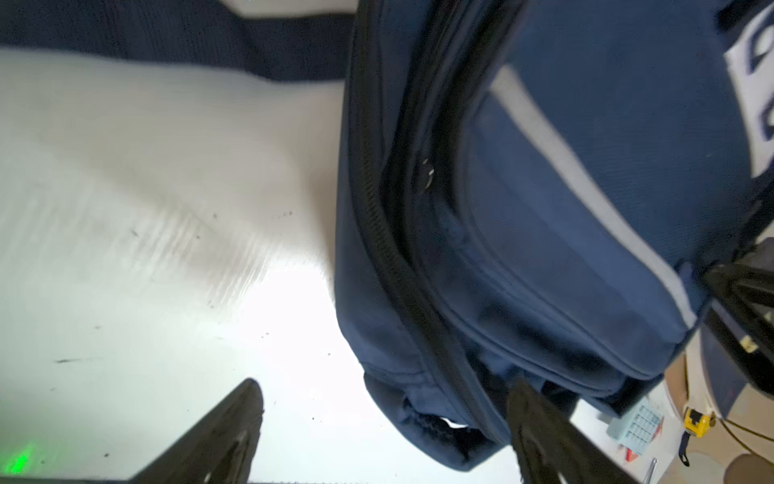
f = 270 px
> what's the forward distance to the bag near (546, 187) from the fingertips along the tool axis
roughly 5 cm
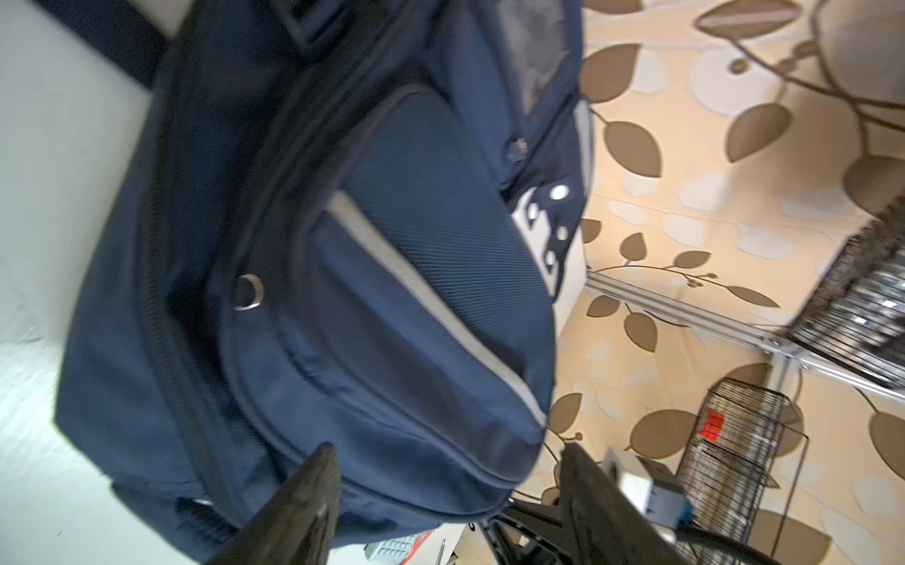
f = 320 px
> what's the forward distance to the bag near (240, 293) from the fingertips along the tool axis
roughly 5 cm
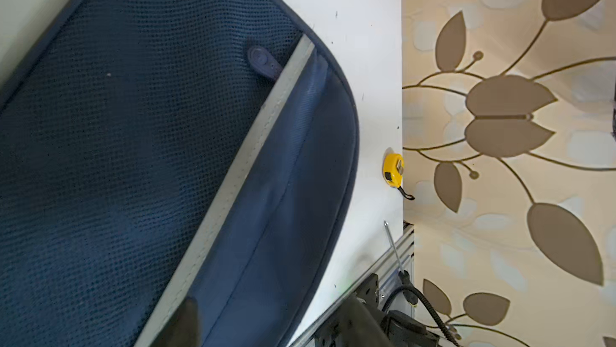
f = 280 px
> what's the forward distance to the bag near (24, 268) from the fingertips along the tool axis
roughly 2 cm
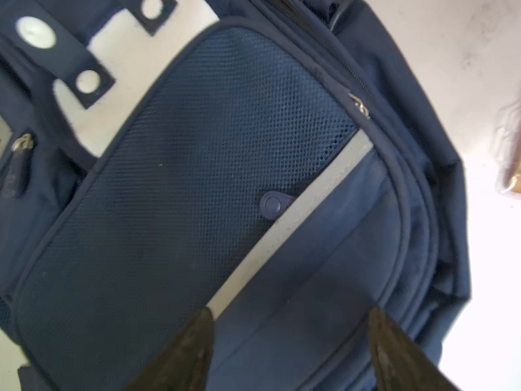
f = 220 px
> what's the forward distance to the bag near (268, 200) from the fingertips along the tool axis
roughly 3 cm
